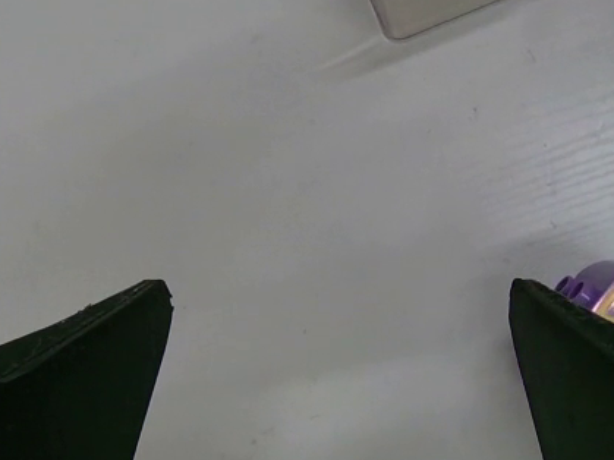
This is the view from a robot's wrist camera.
Does the surface at (433, 13) or the surface at (188, 24) sit farther from the camera?
A. the surface at (188, 24)
B. the surface at (433, 13)
Answer: A
Depth to the surface at (427, 151), please.
A. 253 millimeters
B. 34 millimeters
C. 67 millimeters
D. 130 millimeters
Answer: A
At what distance from the camera does the surface at (346, 25) appear?
A. 274 millimeters
B. 435 millimeters
Answer: A
How long would a straight line from the surface at (188, 24) to the surface at (346, 25) be?
A. 86 millimeters
B. 183 millimeters
C. 59 millimeters
D. 125 millimeters
Answer: A
